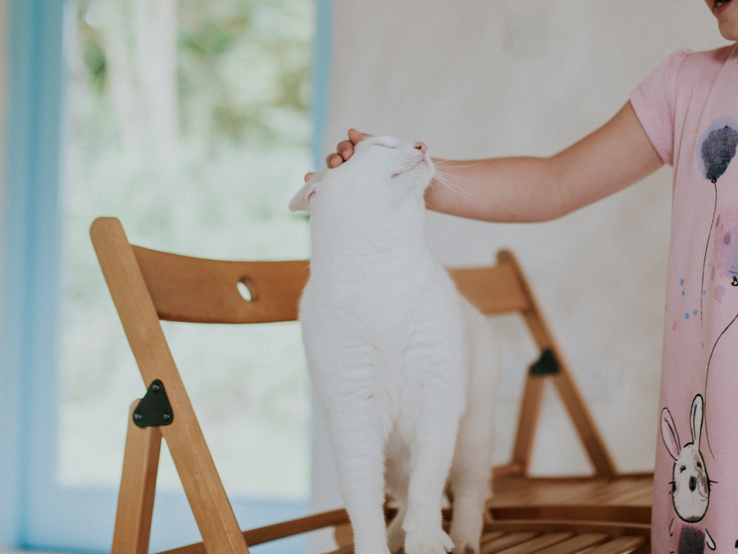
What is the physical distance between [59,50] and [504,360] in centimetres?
159

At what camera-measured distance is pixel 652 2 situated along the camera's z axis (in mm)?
1694

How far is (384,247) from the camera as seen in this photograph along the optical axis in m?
0.88

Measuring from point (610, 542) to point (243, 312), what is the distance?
0.52 metres

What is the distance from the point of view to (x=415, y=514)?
0.88 metres

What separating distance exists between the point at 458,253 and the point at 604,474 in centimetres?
61

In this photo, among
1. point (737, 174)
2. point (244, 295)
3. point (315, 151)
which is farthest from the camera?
point (315, 151)

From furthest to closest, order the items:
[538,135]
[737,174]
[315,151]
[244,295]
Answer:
[315,151] > [538,135] > [244,295] > [737,174]

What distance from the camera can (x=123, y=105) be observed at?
2.45m

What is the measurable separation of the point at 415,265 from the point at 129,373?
175 centimetres

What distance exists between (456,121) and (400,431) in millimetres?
1053

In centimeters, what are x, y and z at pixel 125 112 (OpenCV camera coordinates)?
(-70, -48, 245)

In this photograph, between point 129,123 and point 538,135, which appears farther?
point 129,123

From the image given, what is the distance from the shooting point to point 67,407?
247cm

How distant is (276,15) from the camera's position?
228 cm

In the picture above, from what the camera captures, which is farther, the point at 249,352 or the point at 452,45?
the point at 249,352

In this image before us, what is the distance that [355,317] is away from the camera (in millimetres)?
866

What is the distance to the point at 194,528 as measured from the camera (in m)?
2.23

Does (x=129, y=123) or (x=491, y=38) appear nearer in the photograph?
(x=491, y=38)

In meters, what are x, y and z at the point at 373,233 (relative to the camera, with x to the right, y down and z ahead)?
(0.01, -0.05, 0.87)

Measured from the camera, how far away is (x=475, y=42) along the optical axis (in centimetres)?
181

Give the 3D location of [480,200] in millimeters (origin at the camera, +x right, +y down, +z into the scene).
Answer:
(130, -89, 963)

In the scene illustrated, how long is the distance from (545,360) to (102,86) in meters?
1.62
